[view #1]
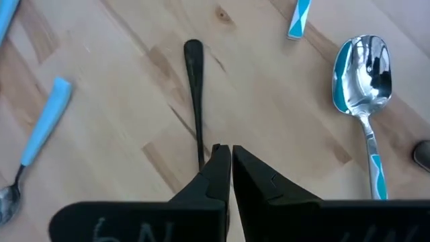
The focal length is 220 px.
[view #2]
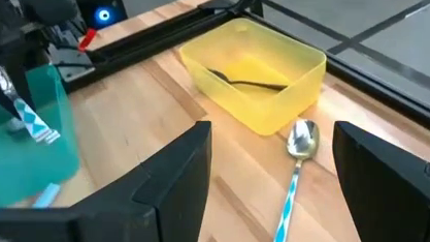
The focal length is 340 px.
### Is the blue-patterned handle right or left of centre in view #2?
right

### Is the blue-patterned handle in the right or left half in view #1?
left

